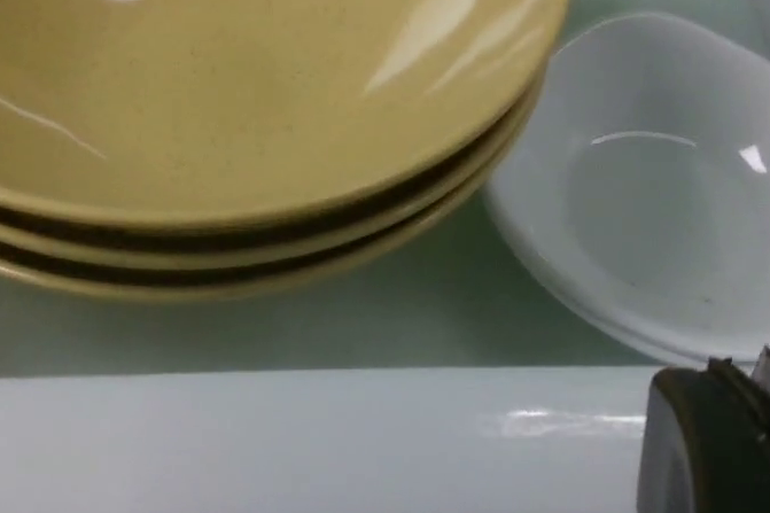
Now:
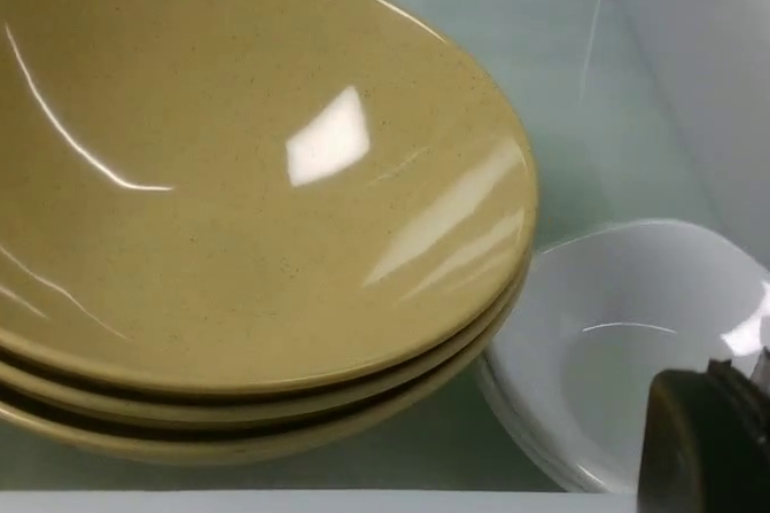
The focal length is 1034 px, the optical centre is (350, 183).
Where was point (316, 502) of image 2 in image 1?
[301, 380]
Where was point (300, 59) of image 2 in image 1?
out of view
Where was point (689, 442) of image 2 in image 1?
on the gripper
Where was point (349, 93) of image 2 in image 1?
out of view
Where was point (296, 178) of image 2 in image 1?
out of view
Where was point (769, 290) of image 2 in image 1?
out of view
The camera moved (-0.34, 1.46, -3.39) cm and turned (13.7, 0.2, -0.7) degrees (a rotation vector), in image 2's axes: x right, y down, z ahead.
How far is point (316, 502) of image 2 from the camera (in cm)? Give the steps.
Same point in image 1: (301, 380)
Lens distortion: small
Without the rotation = (301, 380) rotated by (-13.7, -0.2, 0.7) degrees = (289, 653)
Disparity in y = 653 - 502 = 151 px
Pixels from centre = 653 - 183 = 470 px
Depth = (focal length * move down - pixels from centre * move ahead) / disparity = (1034 * 1.46 - 470 * (-3.39)) / 151 = (1509.64 - (-1593.3)) / 151 = 3102.94 / 151 = 20.5 cm
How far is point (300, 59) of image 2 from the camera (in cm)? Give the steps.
Same point in image 1: out of view, so can't triangulate
Depth: about 42.5 cm
